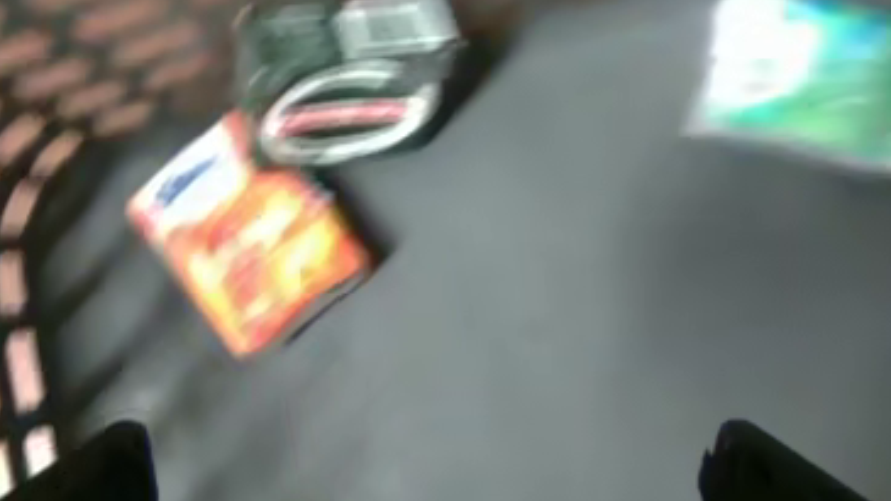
Which side edge, left or right, could the orange packet at 252,235 reach only after the longer sideways trip?
(a) left
(b) right
Answer:
(b)
In pixel coordinates where y counts downward from the top row, which of the dark packet at 350,89 or the orange packet at 252,235 has the larger y value?
(a) the dark packet
(b) the orange packet
Answer:
(b)
